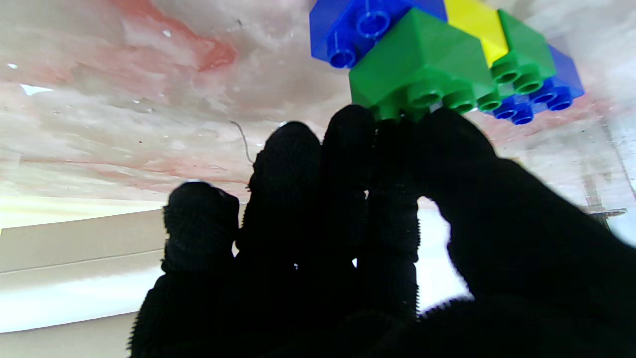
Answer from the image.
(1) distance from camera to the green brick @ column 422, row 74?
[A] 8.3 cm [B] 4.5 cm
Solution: [A] 8.3 cm
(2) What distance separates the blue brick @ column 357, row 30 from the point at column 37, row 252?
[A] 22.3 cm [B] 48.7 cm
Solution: [B] 48.7 cm
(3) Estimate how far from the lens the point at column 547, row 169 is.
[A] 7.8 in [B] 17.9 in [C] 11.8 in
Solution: [C] 11.8 in
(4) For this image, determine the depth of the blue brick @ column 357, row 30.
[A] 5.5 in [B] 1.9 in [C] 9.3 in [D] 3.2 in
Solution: [D] 3.2 in
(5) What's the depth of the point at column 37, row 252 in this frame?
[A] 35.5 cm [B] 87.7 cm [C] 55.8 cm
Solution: [A] 35.5 cm
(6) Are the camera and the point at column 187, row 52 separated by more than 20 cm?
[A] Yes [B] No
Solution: [B] No
